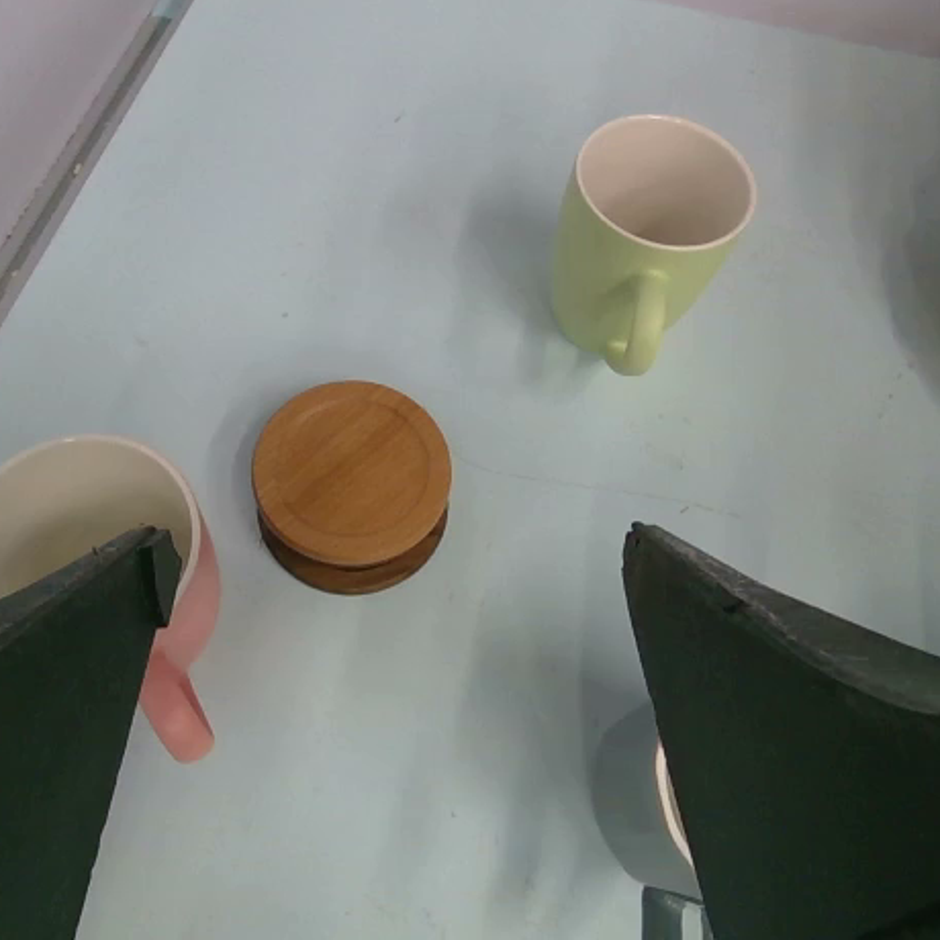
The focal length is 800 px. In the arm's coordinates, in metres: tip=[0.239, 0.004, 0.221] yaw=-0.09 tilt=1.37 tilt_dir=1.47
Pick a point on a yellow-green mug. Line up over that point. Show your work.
Yellow-green mug: pixel (661, 199)
Where the gripper would land: (380, 735)
Offset right in the picture: about 0.137 m
Offset up in the picture: about 0.242 m
Picture right, in the arm's axes = (cos(yaw), sin(yaw)) = (cos(-0.09), sin(-0.09)) = (0.996, -0.090)
Picture up, in the arm's axes = (-sin(yaw), cos(yaw)) = (0.090, 0.996)
Move = offset right * picture right + offset up * picture up = 0.137 * (0.996, -0.090) + 0.242 * (0.090, 0.996) = (0.158, 0.229) m
New position = tip + move = (0.239, 0.004) + (0.158, 0.229) = (0.397, 0.233) m
Length of the move = sqrt(0.158^2 + 0.229^2) = 0.278 m
Already lined up (within 0.02 m)? 0.278 >= 0.02, so no
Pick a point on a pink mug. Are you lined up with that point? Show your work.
Pink mug: pixel (74, 491)
Where the gripper would land: (380, 735)
Offset right in the picture: about -0.114 m
Offset up in the picture: about 0.073 m
Picture right, in the arm's axes = (cos(yaw), sin(yaw)) = (cos(-0.09), sin(-0.09)) = (0.996, -0.090)
Picture up, in the arm's axes = (-sin(yaw), cos(yaw)) = (0.090, 0.996)
Move = offset right * picture right + offset up * picture up = -0.114 * (0.996, -0.090) + 0.073 * (0.090, 0.996) = (-0.107, 0.083) m
New position = tip + move = (0.239, 0.004) + (-0.107, 0.083) = (0.132, 0.087) m
Length of the move = sqrt((-0.107)^2 + 0.083^2) = 0.135 m
Lined up (within 0.02 m)? 0.135 >= 0.02, so no
